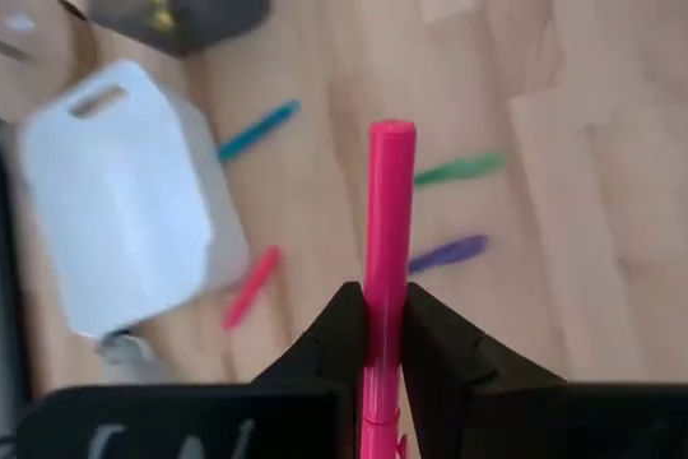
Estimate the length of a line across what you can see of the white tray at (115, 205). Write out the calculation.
Physical size ~ 15.7 cm
Edges: (36, 223), (219, 162)
Apparent size = sqrt((219 - 36)**2 + (223 - 162)**2) = 193 px
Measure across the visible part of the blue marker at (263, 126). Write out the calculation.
Physical size ~ 9.1 cm
Edges: (219, 158), (299, 102)
Apparent size = sqrt((299 - 219)**2 + (158 - 102)**2) = 98 px
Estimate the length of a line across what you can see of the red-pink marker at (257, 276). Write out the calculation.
Physical size ~ 9.1 cm
Edges: (225, 327), (278, 246)
Apparent size = sqrt((278 - 225)**2 + (327 - 246)**2) = 97 px
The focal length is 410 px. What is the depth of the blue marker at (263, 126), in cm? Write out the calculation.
Depth = focal length * physical size / apparent size = 410 * 9.1 / 98 = 38.1 cm
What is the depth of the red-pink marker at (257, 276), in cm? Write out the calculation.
Depth = focal length * physical size / apparent size = 410 * 9.1 / 97 = 38.5 cm
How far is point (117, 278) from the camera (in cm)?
38.6
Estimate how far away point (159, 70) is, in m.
0.412
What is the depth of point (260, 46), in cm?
38.0
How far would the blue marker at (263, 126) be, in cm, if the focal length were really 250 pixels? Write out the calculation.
Depth = focal length * physical size / apparent size = 250 * 9.1 / 98 = 23.2 cm
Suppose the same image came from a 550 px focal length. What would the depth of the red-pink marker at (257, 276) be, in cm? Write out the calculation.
Depth = focal length * physical size / apparent size = 550 * 9.1 / 97 = 51.6 cm
